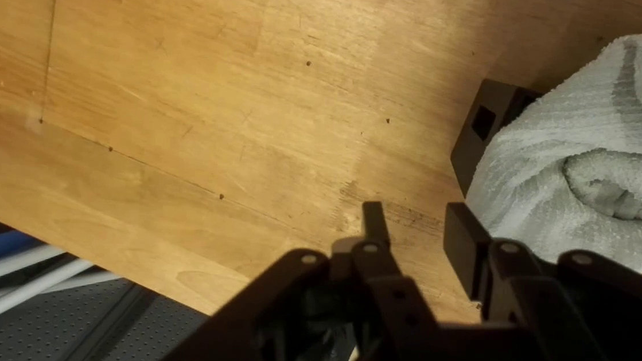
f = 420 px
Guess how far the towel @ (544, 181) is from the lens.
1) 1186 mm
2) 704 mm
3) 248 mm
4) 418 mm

3) 248 mm

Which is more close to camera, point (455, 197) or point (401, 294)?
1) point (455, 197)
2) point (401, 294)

2) point (401, 294)

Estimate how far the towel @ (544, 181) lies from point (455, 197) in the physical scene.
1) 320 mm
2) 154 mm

2) 154 mm

